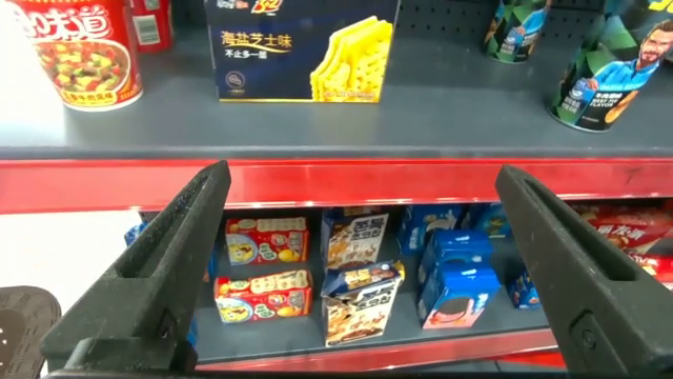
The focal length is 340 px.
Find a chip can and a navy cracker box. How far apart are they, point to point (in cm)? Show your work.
Chip can: pixel (625, 47), depth ≈ 30.3 cm
Navy cracker box: pixel (300, 48), depth ≈ 29.7 cm
Offset in the image plane ≈ 29.0 cm
Depth offset = 30.3 - 29.7 = 0.6 cm
Distance = sqrt(offset in the image plane^2 + depth offset^2) = sqrt(29.0^2 + 0.6^2) = 29.0 cm
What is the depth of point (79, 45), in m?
0.25
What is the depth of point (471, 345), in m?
0.62
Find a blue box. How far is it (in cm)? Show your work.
Location: (464, 284)
Edge pixels: (421, 295), (493, 295)
Apparent size = 493 - 421 = 72 px
True size ≈ 11.8 cm
Distance from the camera = focal length * true size / apparent size = 340 * 11.8 / 72 = 55.7 cm
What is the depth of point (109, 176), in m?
0.25
